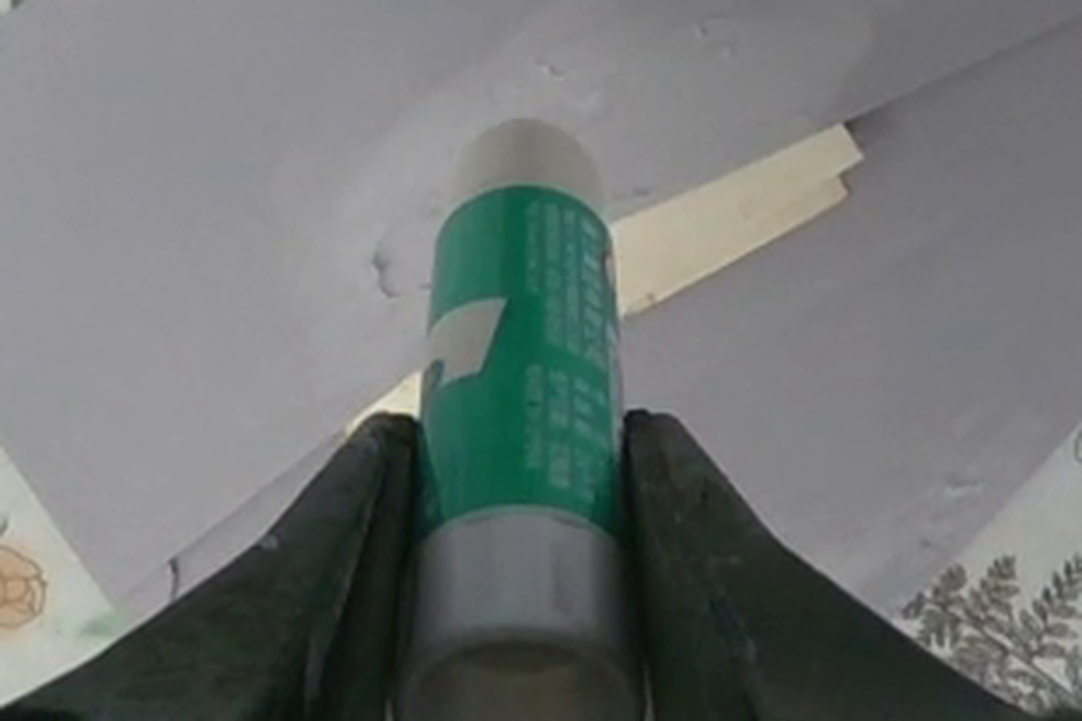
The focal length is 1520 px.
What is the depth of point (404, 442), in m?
0.132
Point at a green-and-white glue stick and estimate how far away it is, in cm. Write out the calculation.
Position in the image: (516, 316)
Opposite edges: (421, 453), (618, 453)
Apparent size = 618 - 421 = 197 px
True size ≈ 1.7 cm
Distance from the camera = focal length · true size / apparent size = 1520 · 1.7 / 197 = 13.1 cm
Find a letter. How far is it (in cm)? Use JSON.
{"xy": [758, 201], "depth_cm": 24.7}
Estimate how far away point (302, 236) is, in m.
0.256
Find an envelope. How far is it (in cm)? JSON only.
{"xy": [222, 152], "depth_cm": 25.4}
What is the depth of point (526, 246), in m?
0.150
